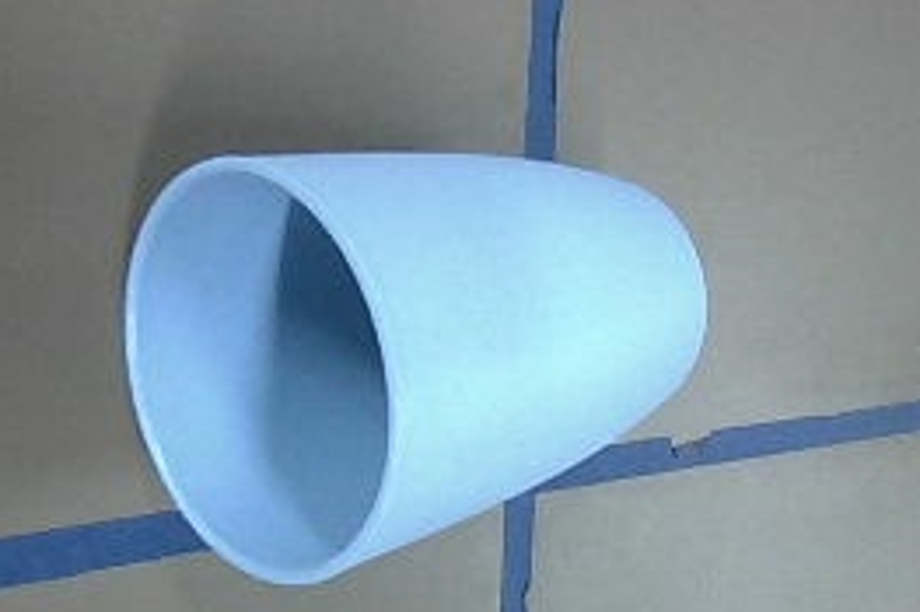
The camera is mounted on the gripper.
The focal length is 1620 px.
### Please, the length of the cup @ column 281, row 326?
125 millimeters

